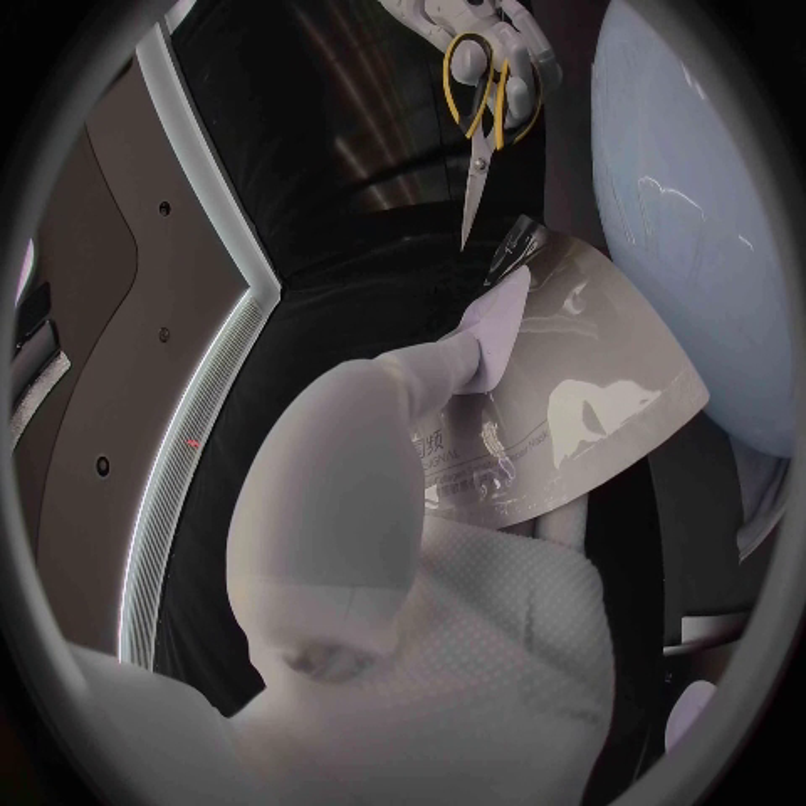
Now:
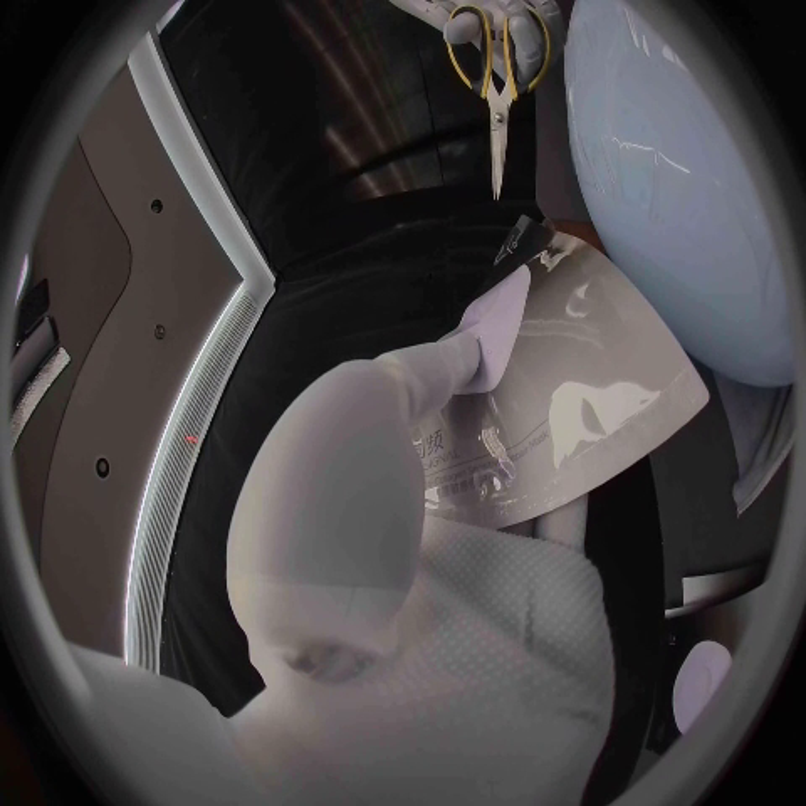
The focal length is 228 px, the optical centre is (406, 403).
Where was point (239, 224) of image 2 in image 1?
[246, 230]
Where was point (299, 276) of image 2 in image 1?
[305, 284]
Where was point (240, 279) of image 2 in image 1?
[246, 286]
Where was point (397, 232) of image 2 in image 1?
[403, 245]
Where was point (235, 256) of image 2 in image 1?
[242, 262]
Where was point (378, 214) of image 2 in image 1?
[385, 226]
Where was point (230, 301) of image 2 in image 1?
[235, 307]
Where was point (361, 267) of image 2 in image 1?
[367, 279]
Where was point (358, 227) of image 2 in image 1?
[365, 238]
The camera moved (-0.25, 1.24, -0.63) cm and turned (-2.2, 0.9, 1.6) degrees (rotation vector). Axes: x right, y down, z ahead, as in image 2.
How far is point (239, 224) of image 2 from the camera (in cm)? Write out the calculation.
Match in image 1: (246, 230)
Lens distortion: too large to triangulate
Estimated depth: about 87.5 cm
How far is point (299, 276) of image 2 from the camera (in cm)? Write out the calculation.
Match in image 1: (305, 284)
Lens distortion: too large to triangulate
Estimated depth: about 117.9 cm
